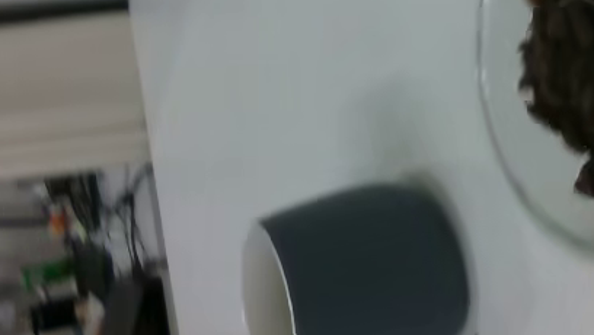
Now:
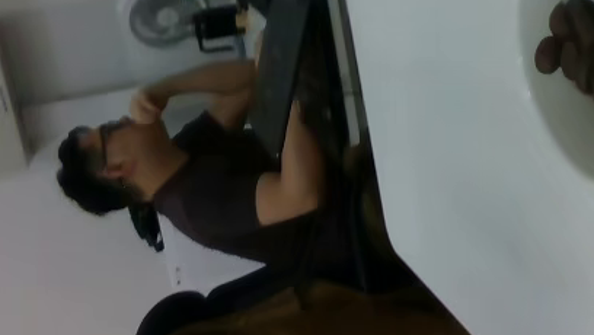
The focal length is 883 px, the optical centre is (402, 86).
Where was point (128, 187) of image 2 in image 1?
out of view
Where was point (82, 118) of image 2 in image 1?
out of view
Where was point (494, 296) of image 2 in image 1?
out of view
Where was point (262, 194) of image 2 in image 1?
out of view
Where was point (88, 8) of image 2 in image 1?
out of view
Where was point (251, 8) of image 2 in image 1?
[90, 295]
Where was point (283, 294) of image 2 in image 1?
out of view
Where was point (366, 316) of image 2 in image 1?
out of view
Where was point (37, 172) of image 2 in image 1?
out of view
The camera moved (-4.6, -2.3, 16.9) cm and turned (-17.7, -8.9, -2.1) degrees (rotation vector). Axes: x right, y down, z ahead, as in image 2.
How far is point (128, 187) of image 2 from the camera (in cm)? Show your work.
Match in image 1: out of view, so can't triangulate
Estimated depth ≈ 217.9 cm
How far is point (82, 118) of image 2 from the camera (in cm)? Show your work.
Match in image 1: out of view, so can't triangulate
Estimated depth ≈ 275.9 cm
